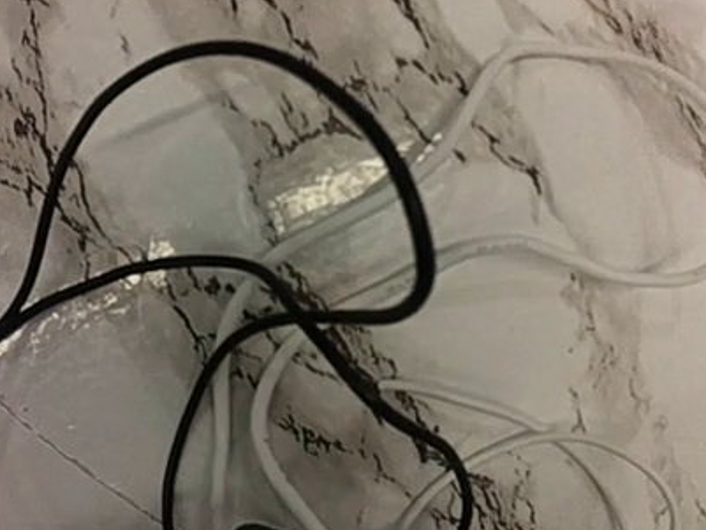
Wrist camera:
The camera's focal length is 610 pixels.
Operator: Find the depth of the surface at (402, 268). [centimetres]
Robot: Estimated at 10.8 centimetres.
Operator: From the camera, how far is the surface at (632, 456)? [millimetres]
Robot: Somewhere near 121 millimetres.
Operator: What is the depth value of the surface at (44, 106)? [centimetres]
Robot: Somewhere near 9.5 centimetres.
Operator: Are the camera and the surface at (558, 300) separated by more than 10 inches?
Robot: No.
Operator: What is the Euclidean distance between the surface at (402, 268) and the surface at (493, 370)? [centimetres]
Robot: Roughly 2.7 centimetres in a straight line.
